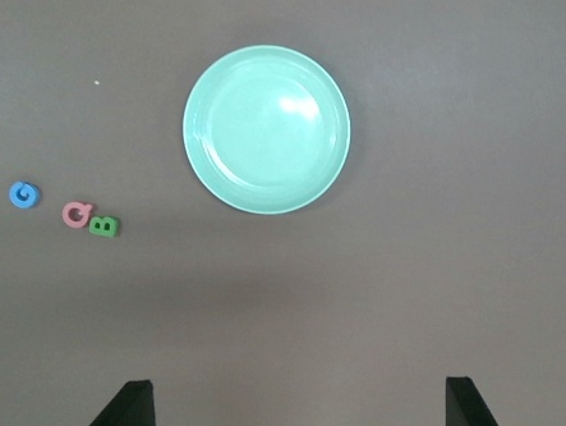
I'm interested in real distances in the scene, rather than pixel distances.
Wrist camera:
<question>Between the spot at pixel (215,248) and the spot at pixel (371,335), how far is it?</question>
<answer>0.23 meters.</answer>
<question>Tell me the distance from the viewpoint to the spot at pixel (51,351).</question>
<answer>0.68 meters.</answer>
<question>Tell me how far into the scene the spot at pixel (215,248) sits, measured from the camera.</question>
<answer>0.64 meters.</answer>
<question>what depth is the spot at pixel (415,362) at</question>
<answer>0.65 meters.</answer>
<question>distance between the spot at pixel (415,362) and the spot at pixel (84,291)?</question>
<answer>0.44 meters.</answer>
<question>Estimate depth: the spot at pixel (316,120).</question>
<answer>0.61 meters.</answer>
